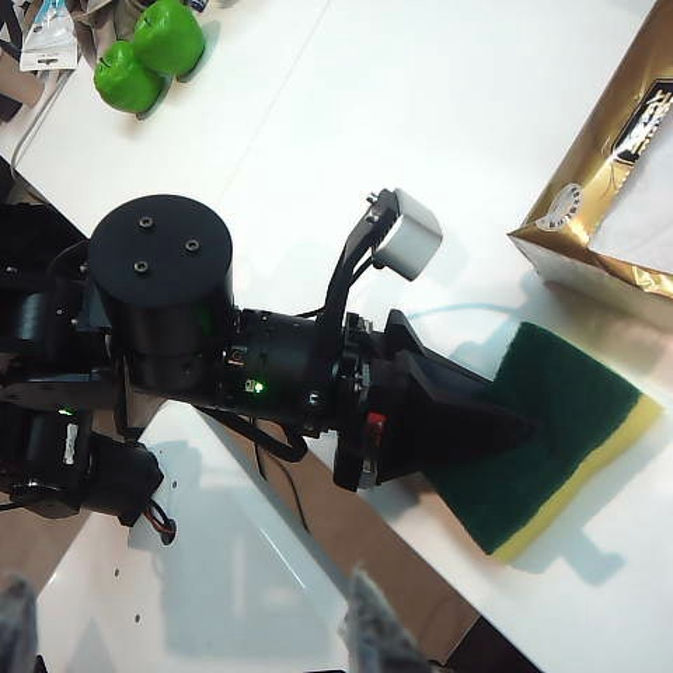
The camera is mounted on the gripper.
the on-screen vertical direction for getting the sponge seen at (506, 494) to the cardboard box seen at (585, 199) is up
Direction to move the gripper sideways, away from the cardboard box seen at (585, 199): left.
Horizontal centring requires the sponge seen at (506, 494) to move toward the left.
